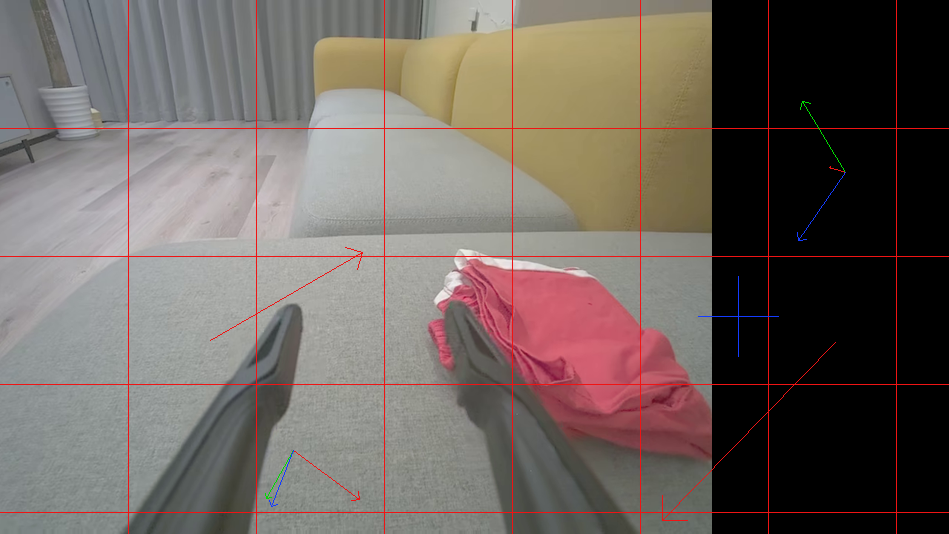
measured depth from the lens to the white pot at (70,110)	2.75 m
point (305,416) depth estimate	0.24 m
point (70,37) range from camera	3.12 m
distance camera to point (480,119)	1.26 m
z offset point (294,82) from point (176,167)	1.34 m
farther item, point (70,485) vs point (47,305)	Point (47,305)
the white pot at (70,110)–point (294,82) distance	1.81 m
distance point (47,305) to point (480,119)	1.44 m
